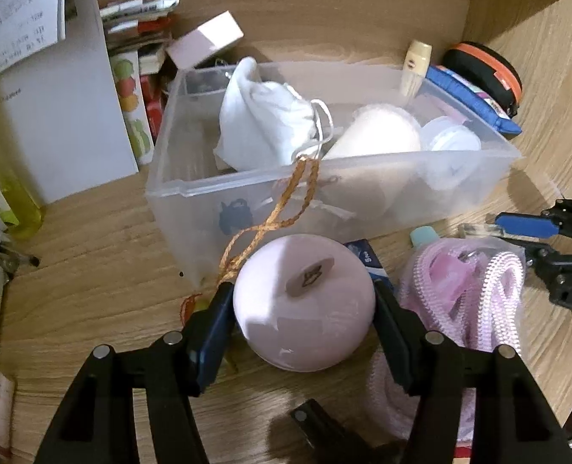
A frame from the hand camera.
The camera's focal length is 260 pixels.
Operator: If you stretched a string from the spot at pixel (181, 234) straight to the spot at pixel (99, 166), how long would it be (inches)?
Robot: roughly 6.3 in
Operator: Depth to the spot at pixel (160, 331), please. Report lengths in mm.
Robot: roughly 131 mm
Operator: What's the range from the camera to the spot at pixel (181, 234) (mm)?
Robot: roughly 113 mm
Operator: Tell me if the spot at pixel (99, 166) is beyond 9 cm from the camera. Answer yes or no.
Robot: yes
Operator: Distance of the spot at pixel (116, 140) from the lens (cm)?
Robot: roughly 18.3 cm
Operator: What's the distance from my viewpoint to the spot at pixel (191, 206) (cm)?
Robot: roughly 10.1 cm
